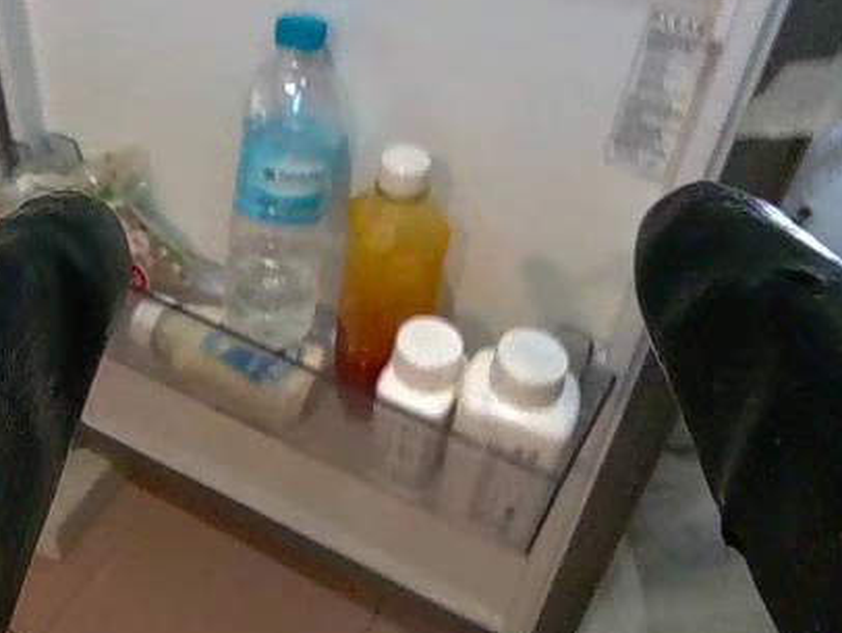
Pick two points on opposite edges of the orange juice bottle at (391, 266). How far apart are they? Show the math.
Physical size ≈ 6.2 cm
Endpoints: (344, 261), (447, 272)
Size in the image = √((447 - 344)² + (272 - 261)²) = 104 px
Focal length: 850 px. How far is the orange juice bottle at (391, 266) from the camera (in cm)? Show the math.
Depth = focal length × physical size / size in the image = 850 × 6.2 / 104 = 50.7 cm
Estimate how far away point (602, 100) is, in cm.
45.1
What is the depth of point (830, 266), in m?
0.079
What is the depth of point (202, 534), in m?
0.937
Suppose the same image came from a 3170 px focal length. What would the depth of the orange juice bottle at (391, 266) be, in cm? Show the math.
Depth = focal length × physical size / size in the image = 3170 × 6.2 / 104 = 189.0 cm
